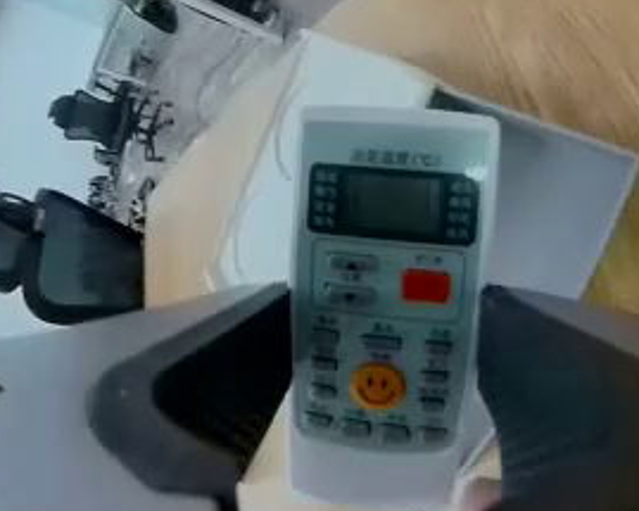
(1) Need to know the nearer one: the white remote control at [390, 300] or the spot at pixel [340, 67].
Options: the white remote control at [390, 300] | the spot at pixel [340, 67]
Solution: the white remote control at [390, 300]
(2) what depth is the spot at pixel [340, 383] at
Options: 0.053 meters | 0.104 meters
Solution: 0.104 meters
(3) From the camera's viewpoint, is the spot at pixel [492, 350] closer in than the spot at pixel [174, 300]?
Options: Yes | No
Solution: Yes
